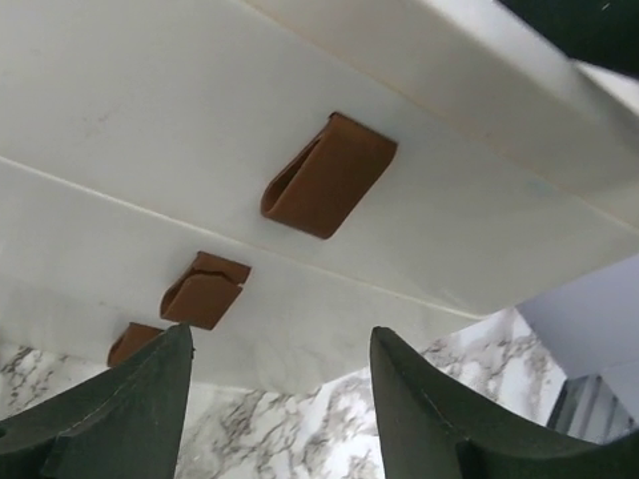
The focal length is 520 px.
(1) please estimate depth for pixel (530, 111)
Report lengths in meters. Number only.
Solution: 0.127
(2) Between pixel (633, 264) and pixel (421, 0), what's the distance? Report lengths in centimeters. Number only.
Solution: 48.8
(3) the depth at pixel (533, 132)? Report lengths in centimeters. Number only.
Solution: 13.3
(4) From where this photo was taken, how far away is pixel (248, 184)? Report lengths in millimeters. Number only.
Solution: 151
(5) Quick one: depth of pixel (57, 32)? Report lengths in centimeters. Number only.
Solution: 11.0
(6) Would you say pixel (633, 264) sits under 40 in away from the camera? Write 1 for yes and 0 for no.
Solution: 1
